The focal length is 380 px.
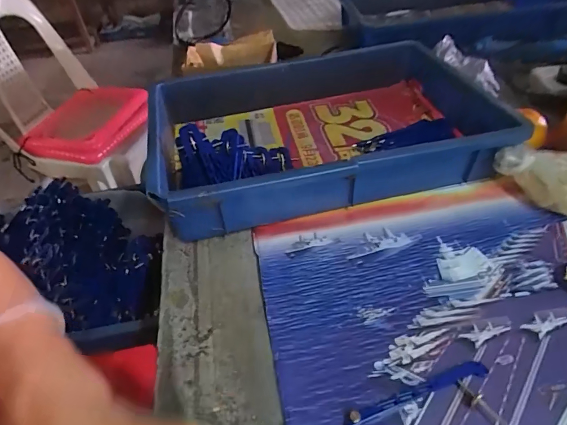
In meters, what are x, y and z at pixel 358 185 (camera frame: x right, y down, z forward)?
(0.081, -0.030, 0.416)

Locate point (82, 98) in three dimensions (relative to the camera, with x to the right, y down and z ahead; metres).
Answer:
(-0.703, -0.397, 1.333)

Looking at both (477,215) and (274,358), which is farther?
(477,215)

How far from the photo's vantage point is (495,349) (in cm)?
32.2

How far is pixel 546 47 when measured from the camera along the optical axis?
647mm

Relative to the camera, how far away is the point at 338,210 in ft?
1.467

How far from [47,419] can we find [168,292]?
17.0 centimetres

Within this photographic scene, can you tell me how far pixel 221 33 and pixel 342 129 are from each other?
1.830 ft

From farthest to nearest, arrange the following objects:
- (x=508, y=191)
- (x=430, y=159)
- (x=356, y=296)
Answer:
(x=508, y=191) → (x=430, y=159) → (x=356, y=296)

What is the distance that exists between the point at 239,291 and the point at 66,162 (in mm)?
875

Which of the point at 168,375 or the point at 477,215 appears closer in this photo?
the point at 168,375

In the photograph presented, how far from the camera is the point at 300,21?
1088mm

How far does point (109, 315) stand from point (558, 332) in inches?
20.31

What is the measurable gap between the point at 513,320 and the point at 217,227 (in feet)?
0.981

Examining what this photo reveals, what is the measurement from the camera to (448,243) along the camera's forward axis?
16.03 inches

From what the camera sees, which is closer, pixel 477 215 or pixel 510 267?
pixel 510 267

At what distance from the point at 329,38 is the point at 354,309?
0.739 metres

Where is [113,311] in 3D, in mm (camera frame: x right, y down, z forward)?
(-233, 136, 522)

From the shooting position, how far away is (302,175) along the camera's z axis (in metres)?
0.383

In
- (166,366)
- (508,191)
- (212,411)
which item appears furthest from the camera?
(508,191)

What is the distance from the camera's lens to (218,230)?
42.5 cm

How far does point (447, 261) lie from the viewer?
0.391m

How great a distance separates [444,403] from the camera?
29.2 centimetres
